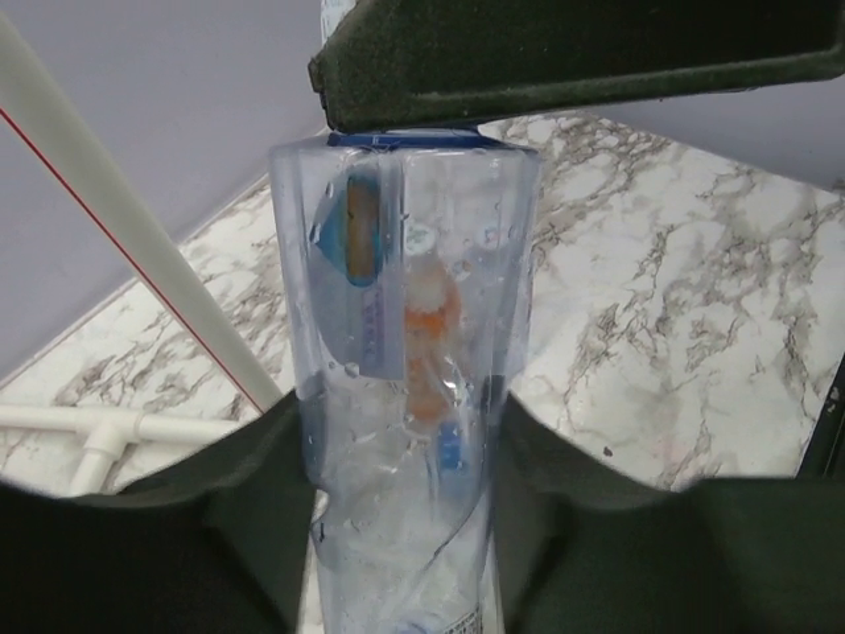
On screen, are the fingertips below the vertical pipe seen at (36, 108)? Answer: yes
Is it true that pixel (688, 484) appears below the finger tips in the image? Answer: yes
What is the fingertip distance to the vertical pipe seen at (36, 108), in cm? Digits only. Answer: 17.5
